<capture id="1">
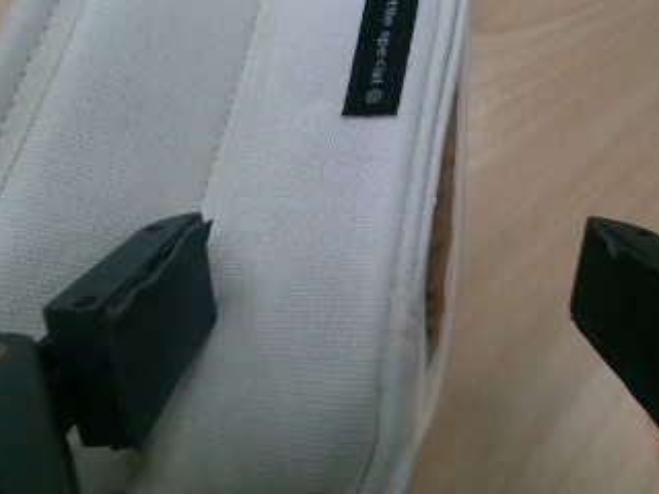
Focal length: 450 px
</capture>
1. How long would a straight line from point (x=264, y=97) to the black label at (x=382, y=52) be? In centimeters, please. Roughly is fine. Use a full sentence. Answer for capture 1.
Point (x=264, y=97) and the black label at (x=382, y=52) sit about 4 cm from each other.
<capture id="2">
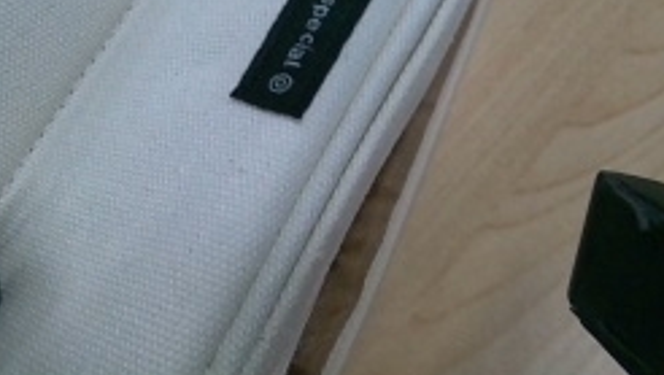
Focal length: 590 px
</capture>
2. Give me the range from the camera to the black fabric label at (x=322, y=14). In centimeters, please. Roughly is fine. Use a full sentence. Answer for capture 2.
Looking through the camera, the black fabric label at (x=322, y=14) is about 12 cm away.
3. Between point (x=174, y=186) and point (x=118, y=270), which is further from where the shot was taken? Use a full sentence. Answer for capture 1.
Of point (x=118, y=270) and point (x=174, y=186), the more remote from the camera is point (x=174, y=186).
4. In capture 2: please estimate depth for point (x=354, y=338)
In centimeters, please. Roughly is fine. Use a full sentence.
The camera depth at point (x=354, y=338) is 12 cm.
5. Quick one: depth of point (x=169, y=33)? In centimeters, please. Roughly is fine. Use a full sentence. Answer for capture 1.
The depth of point (x=169, y=33) is 12 cm.
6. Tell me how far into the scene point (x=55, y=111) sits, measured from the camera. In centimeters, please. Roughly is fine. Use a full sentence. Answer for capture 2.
The distance between the lens and point (x=55, y=111) is 11 cm.
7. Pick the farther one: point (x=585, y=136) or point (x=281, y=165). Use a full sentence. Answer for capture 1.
As for point (x=585, y=136) and point (x=281, y=165), the farther away is point (x=585, y=136).
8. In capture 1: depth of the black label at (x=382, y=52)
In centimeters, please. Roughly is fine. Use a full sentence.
The black label at (x=382, y=52) sits 12 cm from the camera.
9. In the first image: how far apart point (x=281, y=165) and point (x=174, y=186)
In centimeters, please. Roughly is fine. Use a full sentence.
Between point (x=281, y=165) and point (x=174, y=186), the distance is 3 cm.
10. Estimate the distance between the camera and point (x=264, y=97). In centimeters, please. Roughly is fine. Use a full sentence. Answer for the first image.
From the lens, point (x=264, y=97) is about 13 cm away.
